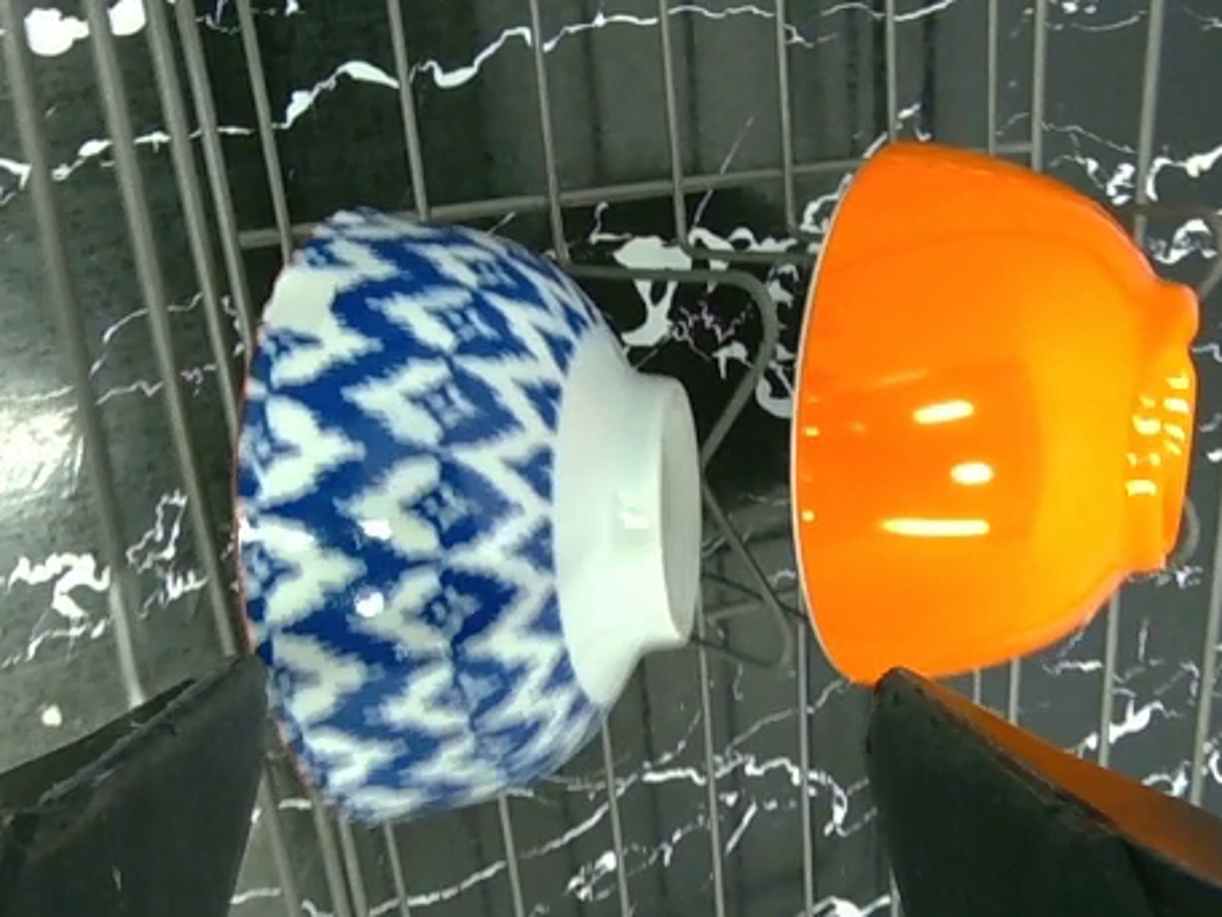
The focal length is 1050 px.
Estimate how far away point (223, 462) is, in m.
0.249
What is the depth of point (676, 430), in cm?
18.6
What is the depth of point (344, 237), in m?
0.174
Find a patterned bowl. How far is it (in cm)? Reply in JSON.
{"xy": [472, 518], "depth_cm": 15.5}
